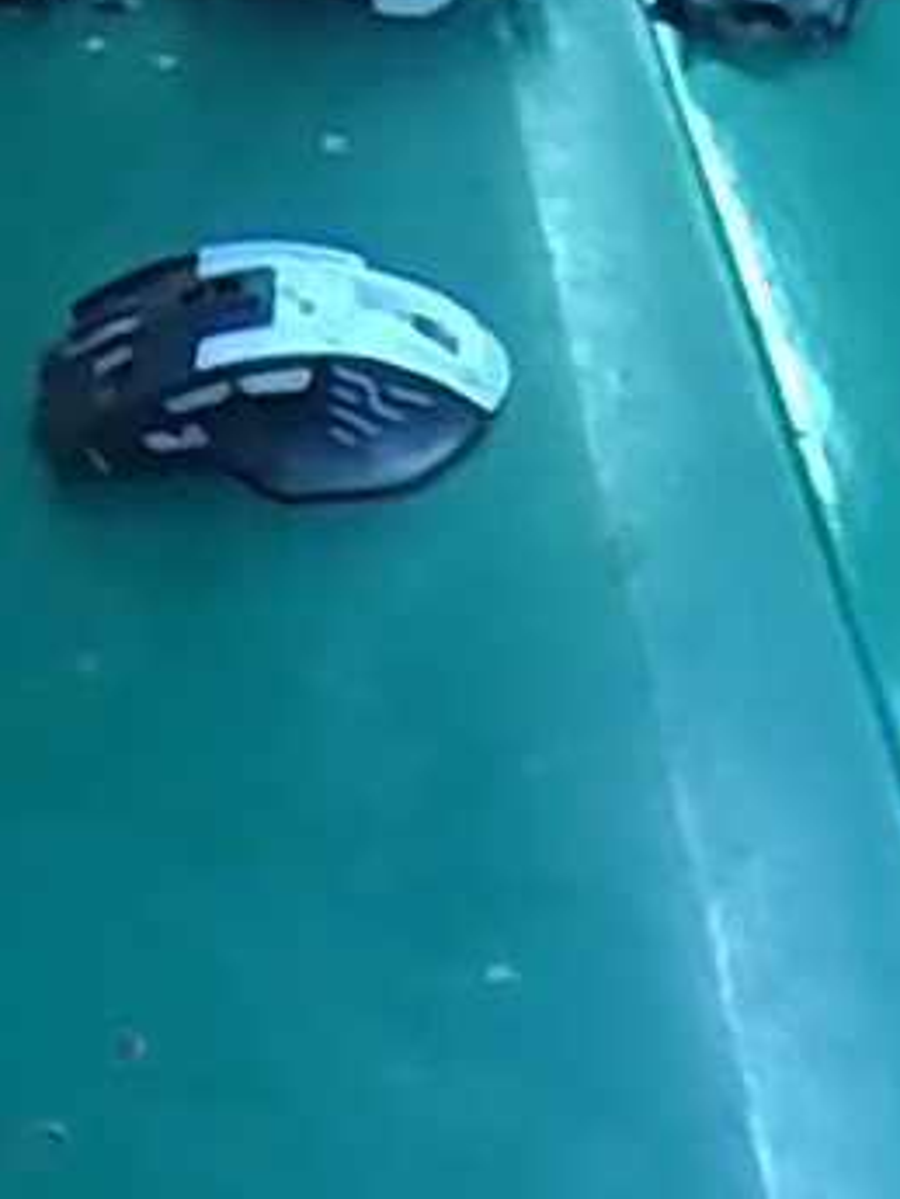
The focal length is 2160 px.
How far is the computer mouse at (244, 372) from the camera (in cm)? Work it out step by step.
Opposite edges: (51, 345), (509, 394)
Real span ≈ 11.7 cm
Span in the image = √((509 - 51)² + (394 - 345)²) = 461 px
Distance from the camera = focal length · real span / span in the image = 2160 · 11.7 / 461 = 54.8 cm
